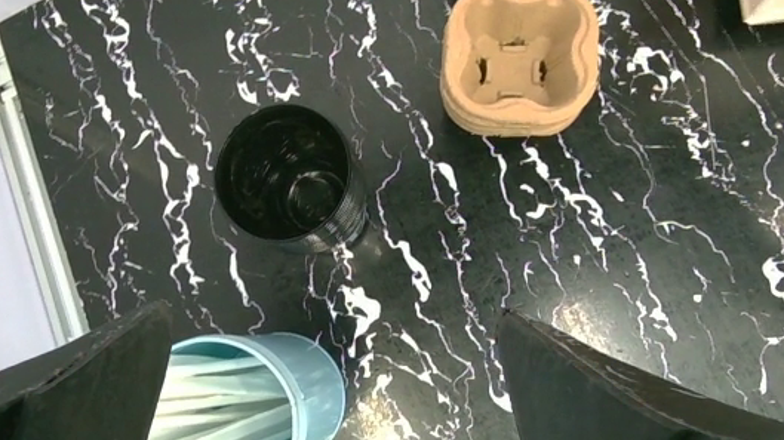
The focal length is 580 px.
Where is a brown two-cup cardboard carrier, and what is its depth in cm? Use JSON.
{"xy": [520, 37], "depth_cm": 44.8}
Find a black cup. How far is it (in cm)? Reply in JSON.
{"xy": [289, 185], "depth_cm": 44.1}
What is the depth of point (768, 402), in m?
0.414
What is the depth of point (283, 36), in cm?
52.5
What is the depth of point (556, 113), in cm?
39.7
